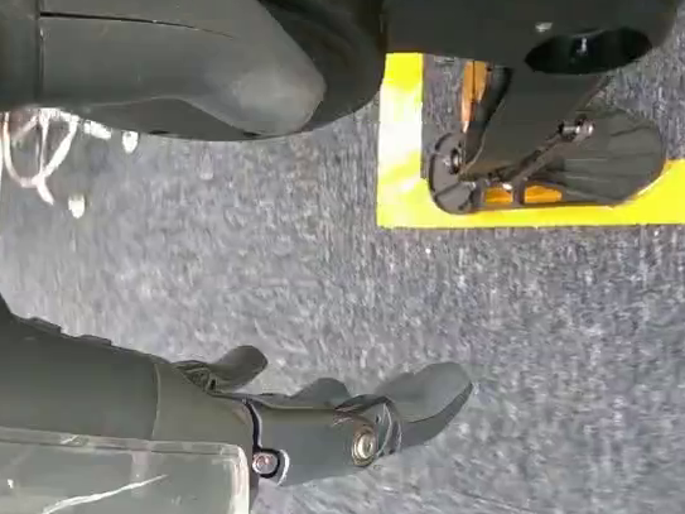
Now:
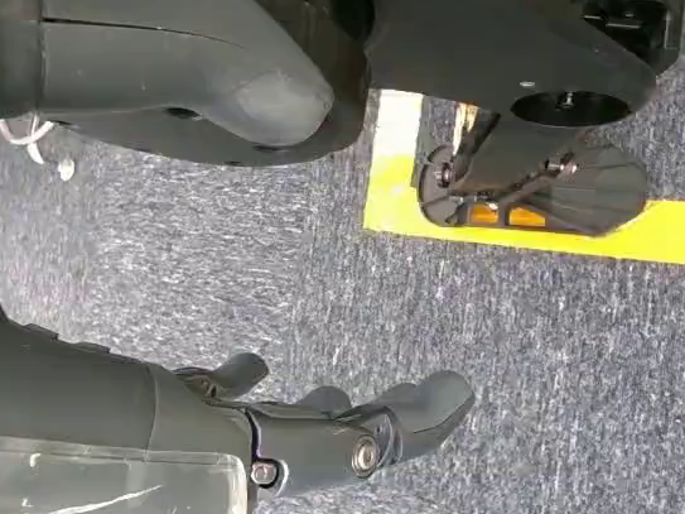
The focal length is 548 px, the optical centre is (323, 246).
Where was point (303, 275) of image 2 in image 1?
[322, 281]
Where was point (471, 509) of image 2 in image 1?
[520, 500]
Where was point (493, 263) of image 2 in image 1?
[513, 245]
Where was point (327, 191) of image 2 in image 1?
[336, 194]
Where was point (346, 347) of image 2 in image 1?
[373, 349]
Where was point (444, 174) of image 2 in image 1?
[453, 160]
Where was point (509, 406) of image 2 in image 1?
[546, 389]
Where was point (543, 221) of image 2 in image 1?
[559, 196]
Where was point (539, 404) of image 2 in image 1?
[578, 384]
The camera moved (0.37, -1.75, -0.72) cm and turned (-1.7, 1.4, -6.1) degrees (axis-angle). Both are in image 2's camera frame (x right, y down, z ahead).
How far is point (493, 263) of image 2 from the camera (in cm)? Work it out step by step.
In image 1: (513, 245)
Lens distortion: small
Corrected for the turn = (513, 245) rotated by (1.7, -1.4, 6.1) degrees = (498, 248)
Shift in y = 248 - 263 = -15 px
Pixels from centre = 248 - 246 = 2 px
Depth = (focal length × move down - pixels from centre × move ahead) / shift = (548 × (-1.75) - 2 × (-0.72)) / (-15) = (-959 - (-1.44)) / (-15) = -957.56 / (-15) = 63.8 cm
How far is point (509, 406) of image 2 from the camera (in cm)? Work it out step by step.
In image 1: (546, 389)
Lens distortion: small
Corrected for the turn = (546, 389) rotated by (1.7, -1.4, 6.1) degrees = (514, 392)
Shift in y = 392 - 406 = -14 px
Pixels from centre = 392 - 246 = 146 px
Depth = (focal length × move down - pixels from centre × move ahead) / shift = (548 × (-1.75) - 146 × (-0.72)) / (-14) = (-959 - (-105.12)) / (-14) = -853.88 / (-14) = 61.0 cm
